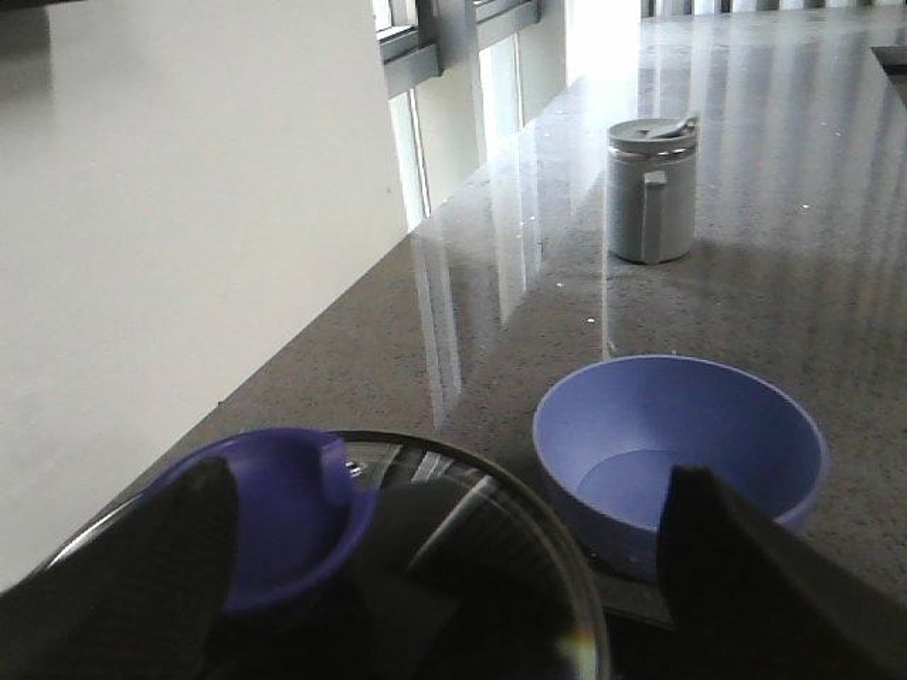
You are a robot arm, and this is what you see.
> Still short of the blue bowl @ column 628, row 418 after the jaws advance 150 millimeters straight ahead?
Yes.
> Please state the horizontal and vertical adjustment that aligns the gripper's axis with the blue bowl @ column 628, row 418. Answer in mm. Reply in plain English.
Go 115 millimeters right and 148 millimeters down.
